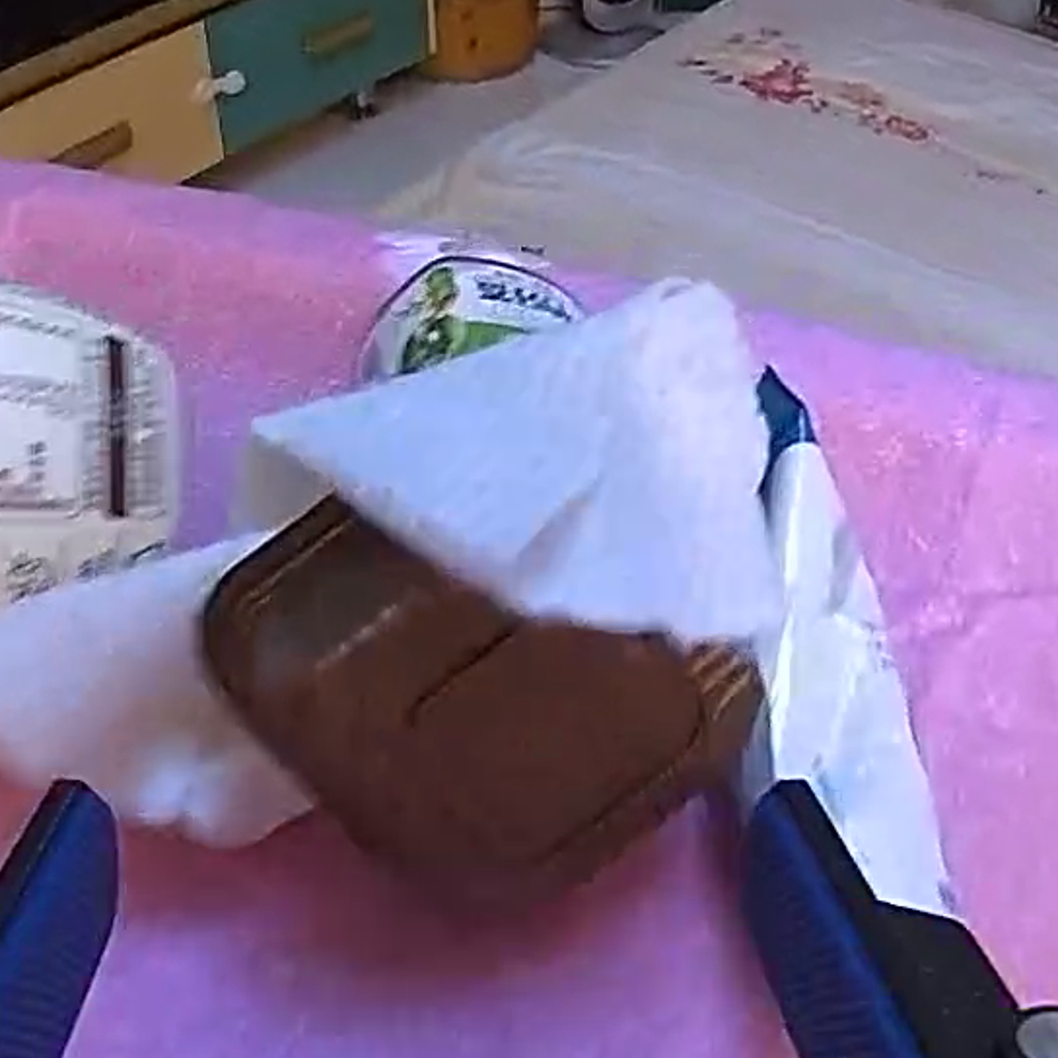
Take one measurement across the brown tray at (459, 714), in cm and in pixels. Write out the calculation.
Actual size ≈ 7.3 cm
Opposite edges: (200, 618), (679, 808)
Size in the image = √((679 - 200)² + (808 - 618)²) = 515 px
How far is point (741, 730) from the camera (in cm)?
16.9
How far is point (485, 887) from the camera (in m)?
0.164
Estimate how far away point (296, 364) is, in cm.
28.3
